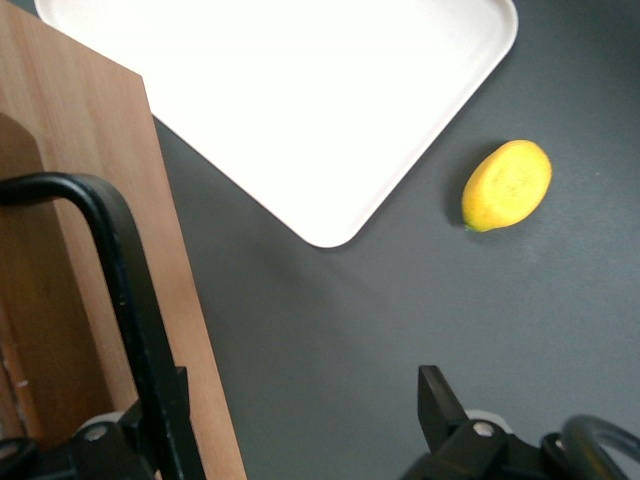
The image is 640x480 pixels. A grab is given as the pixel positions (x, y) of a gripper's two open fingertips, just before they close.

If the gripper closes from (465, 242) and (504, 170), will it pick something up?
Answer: No

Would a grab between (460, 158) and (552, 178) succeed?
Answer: Yes

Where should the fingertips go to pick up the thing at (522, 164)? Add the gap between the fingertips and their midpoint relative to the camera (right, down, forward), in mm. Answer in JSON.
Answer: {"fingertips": [[495, 133], [503, 234]], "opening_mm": 89, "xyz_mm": [155, -50, 340]}

